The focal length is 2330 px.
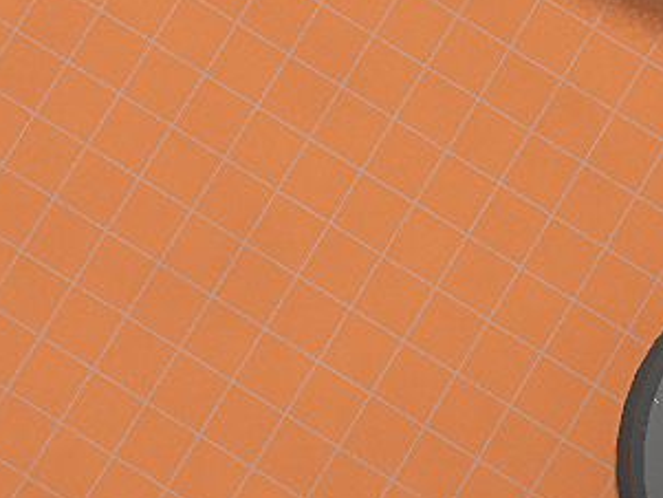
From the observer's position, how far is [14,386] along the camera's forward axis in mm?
789

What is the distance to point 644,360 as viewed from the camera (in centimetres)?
79.2

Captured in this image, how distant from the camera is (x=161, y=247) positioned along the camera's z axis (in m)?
0.795

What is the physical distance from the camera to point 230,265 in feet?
2.609

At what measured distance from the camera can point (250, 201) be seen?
798 mm
